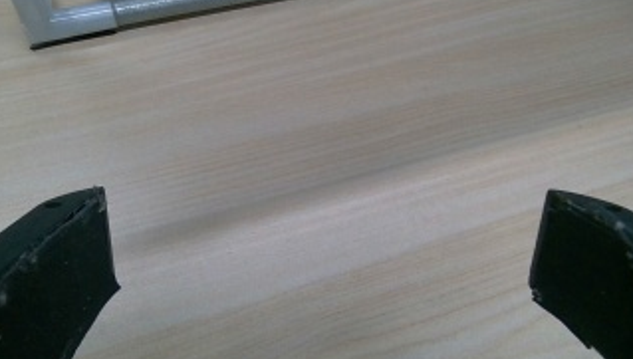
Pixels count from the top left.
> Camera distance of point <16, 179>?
14.1 centimeters
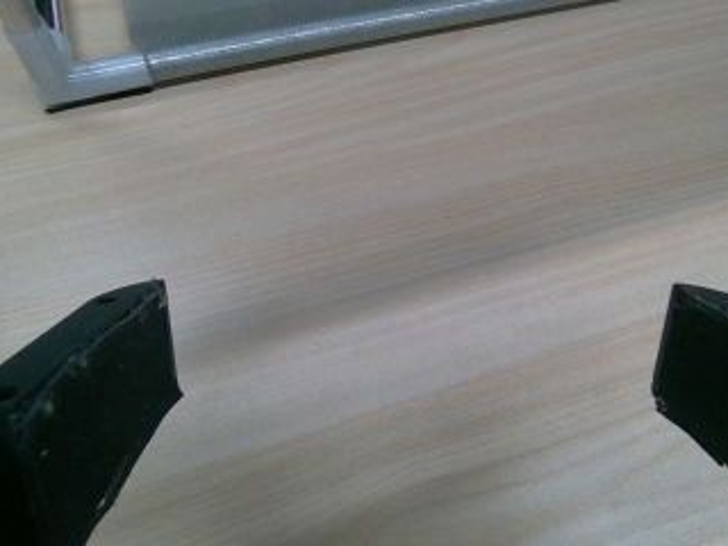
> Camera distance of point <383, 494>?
11.9 centimeters
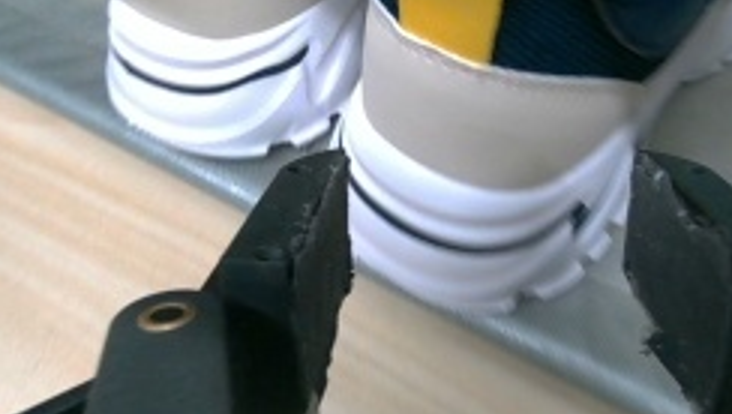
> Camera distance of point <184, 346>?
6.6 centimeters
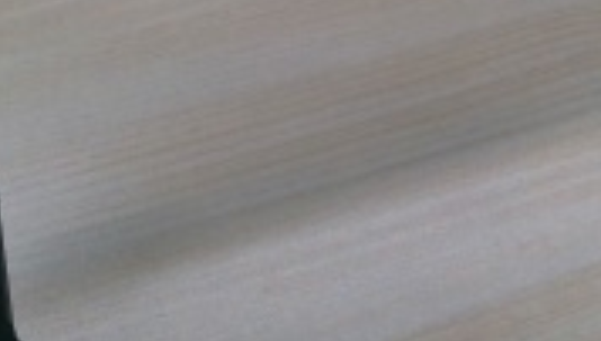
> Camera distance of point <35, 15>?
16.1 centimeters
